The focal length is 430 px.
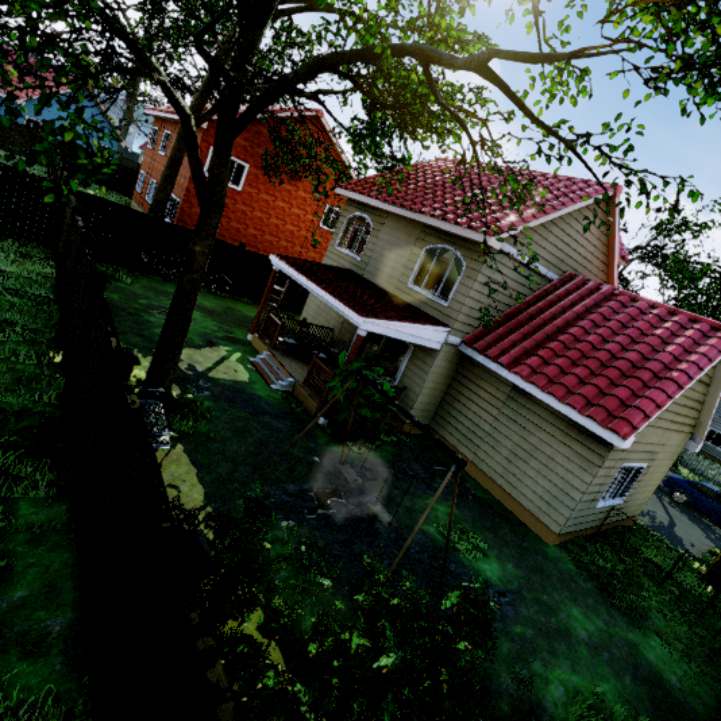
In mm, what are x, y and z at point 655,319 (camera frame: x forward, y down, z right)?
(11476, -1136, 8152)

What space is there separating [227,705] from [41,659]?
3234 millimetres

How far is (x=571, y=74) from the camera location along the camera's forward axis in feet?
36.9

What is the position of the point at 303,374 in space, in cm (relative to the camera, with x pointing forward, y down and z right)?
(1355, 44, -174)

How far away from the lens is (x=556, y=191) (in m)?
13.3

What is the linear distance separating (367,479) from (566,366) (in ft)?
19.4

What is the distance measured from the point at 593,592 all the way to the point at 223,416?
9.05m

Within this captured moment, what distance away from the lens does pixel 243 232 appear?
24.3 m

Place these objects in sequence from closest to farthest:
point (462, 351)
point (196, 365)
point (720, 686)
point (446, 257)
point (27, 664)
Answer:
point (27, 664) → point (720, 686) → point (196, 365) → point (462, 351) → point (446, 257)

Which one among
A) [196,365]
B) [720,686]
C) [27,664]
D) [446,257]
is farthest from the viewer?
[446,257]

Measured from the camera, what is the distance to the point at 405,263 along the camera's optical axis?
14448 mm

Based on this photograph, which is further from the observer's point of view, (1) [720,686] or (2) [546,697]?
(1) [720,686]

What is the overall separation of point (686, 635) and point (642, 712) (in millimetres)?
3798

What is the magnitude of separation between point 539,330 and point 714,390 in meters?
5.19

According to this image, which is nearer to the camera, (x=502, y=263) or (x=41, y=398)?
(x=41, y=398)

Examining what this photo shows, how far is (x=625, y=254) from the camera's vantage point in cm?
1651

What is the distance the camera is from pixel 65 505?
6031 mm

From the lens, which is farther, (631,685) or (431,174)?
(431,174)

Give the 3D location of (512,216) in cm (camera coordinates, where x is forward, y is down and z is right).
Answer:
(1217, -412, 438)

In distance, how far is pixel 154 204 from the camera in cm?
1958

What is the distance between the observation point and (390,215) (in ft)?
50.7

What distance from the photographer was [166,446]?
7413 mm

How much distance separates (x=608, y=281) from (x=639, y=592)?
426 inches
